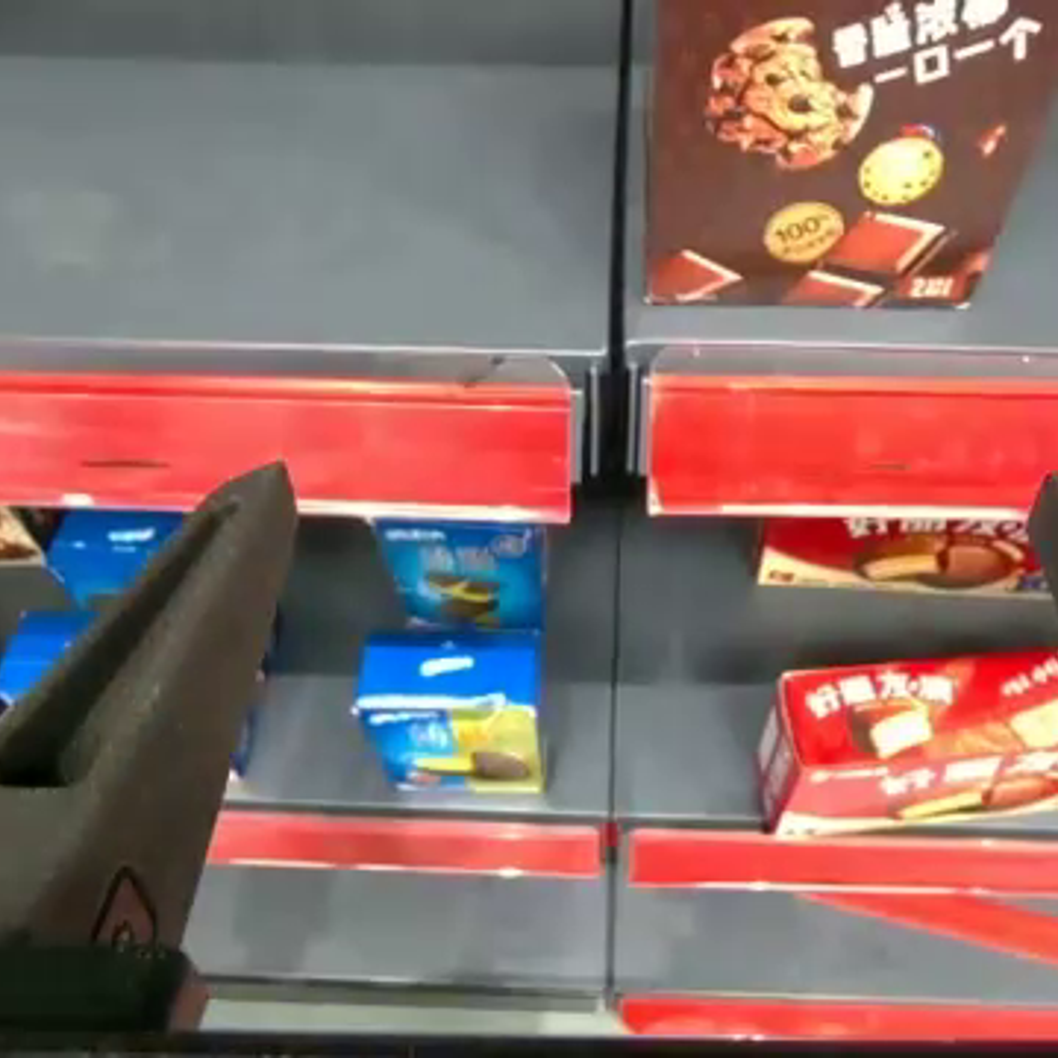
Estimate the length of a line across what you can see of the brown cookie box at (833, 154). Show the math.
Physical size ≈ 9.0 cm
Edges: (648, 154), (1030, 154)
Size in the image = 1030 - 648 = 382 px
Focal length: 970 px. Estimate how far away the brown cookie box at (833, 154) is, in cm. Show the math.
Distance = focal length * physical size / size in the image = 970 * 9.0 / 382 = 22.9 cm
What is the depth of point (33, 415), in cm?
28.0
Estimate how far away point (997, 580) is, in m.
0.665
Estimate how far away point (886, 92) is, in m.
0.214
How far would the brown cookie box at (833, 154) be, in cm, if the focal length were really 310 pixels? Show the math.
Distance = focal length * physical size / size in the image = 310 * 9.0 / 382 = 7.3 cm
